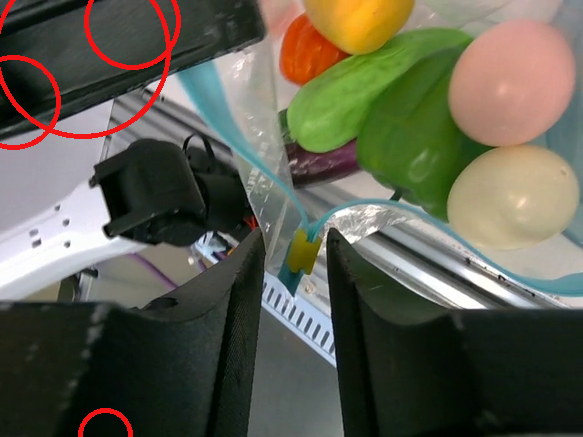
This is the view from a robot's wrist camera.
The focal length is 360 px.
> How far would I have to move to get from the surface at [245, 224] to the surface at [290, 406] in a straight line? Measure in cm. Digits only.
19.4
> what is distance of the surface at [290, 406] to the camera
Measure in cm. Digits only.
36.6
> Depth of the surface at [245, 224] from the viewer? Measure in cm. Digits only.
37.8
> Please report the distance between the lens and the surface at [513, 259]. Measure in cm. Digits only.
24.9
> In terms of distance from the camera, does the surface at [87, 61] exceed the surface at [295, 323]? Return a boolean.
False
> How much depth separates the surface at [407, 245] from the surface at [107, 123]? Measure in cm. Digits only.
27.0
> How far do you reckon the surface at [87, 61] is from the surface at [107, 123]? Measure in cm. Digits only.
52.6
